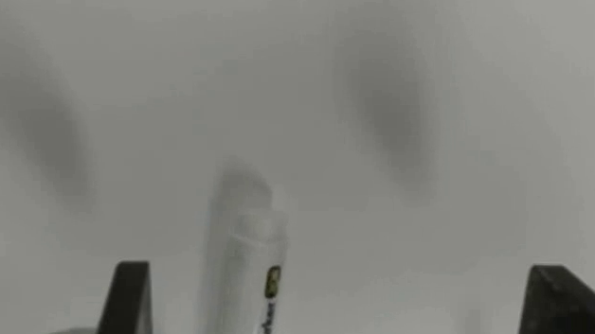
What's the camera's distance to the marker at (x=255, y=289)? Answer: 18.7cm
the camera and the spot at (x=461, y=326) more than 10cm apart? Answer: Yes
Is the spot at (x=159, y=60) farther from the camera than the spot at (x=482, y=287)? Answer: No
